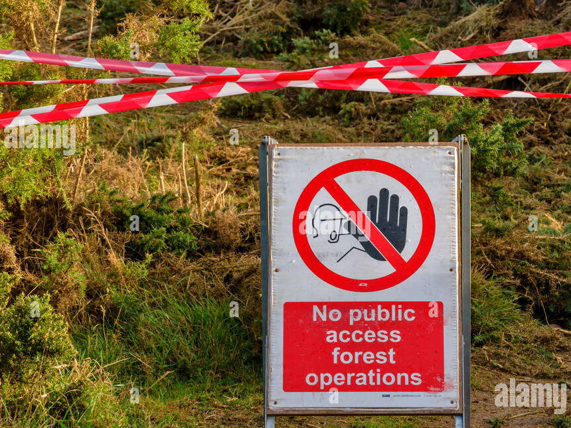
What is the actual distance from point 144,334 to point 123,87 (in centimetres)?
322

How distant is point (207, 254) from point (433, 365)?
3.54 m

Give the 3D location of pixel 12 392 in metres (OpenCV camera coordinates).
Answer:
(-1.71, 1.12, 5.60)

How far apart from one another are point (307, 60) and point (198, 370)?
7406mm

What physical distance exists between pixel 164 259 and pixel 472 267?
2.74m

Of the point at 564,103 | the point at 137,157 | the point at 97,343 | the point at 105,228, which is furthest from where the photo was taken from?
the point at 564,103

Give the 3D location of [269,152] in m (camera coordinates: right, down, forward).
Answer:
(-0.09, -0.34, 4.92)

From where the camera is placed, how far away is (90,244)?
25.3 ft

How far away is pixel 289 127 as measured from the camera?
11737 millimetres

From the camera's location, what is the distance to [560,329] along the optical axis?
7616mm

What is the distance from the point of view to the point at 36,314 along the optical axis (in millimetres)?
5667

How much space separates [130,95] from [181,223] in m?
2.11

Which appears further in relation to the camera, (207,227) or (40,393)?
(207,227)

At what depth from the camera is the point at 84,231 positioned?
7830mm

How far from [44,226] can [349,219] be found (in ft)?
12.7

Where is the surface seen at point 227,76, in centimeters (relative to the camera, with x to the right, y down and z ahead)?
(-35, -82, 536)

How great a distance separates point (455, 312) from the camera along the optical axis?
478 cm

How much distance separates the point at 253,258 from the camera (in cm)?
763

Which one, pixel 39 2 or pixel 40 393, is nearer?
pixel 40 393

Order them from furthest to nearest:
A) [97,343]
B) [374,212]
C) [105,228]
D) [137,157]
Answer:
1. [137,157]
2. [105,228]
3. [97,343]
4. [374,212]

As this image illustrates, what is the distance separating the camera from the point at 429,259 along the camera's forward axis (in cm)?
480

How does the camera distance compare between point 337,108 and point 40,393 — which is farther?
point 337,108

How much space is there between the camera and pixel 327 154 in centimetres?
489
